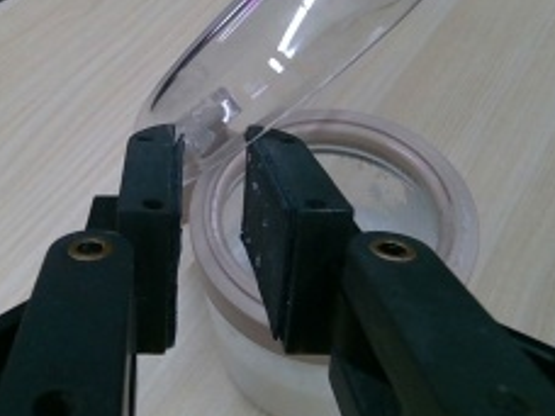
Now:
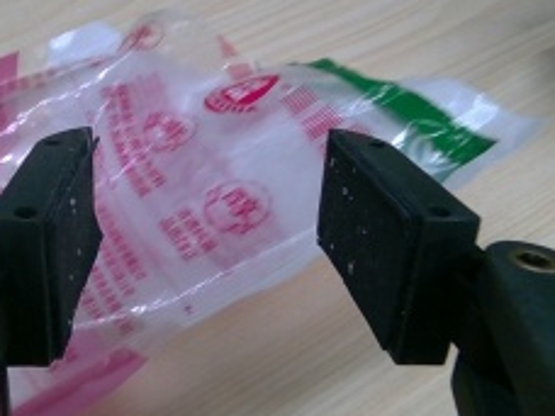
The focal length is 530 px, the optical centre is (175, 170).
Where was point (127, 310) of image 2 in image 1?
out of view
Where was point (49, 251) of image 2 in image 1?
on the gripper
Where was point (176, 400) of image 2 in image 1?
out of view
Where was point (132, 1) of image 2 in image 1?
out of view
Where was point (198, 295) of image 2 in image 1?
out of view
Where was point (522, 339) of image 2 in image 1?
on the gripper
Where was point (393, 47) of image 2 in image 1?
hidden
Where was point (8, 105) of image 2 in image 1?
out of view
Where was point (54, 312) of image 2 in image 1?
on the gripper
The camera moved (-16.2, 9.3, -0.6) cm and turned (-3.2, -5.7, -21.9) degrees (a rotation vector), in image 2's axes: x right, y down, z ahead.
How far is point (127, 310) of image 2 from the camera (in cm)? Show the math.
Match in image 1: out of view, so can't triangulate
Estimated depth ≈ 13.8 cm
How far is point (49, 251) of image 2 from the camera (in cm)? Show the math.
Match in image 1: it moves with the camera, so can't triangulate
Estimated depth ≈ 7.7 cm
